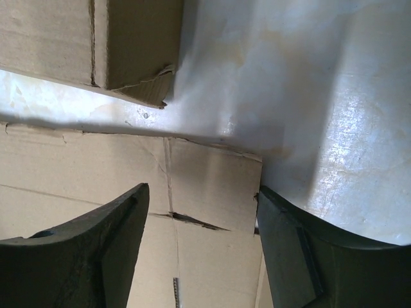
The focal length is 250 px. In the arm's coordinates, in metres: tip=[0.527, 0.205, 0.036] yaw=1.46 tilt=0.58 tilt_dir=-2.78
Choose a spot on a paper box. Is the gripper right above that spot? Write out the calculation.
Paper box: pixel (96, 166)
Where the gripper would land: (203, 183)
Gap right in the image ≈ -0.081 m
Gap up in the image ≈ 0.000 m
Image right, in the arm's axes = (cos(yaw), sin(yaw)) = (cos(1.46), sin(1.46)) = (0.111, 0.994)
Image up, in the arm's axes = (-sin(yaw), cos(yaw)) = (-0.994, 0.111)
Move = gap right × image right + gap up × image up = -0.081 × (0.111, 0.994) + 0.000 × (-0.994, 0.111) = (-0.009, -0.081) m
Goal = tip + move = (0.527, 0.205) + (-0.009, -0.081) = (0.518, 0.124) m
Distance to move = √((-0.009)² + (-0.081)²) = 0.081 m
Lined up (within 0.02 m)? 0.081 ≥ 0.02, so no
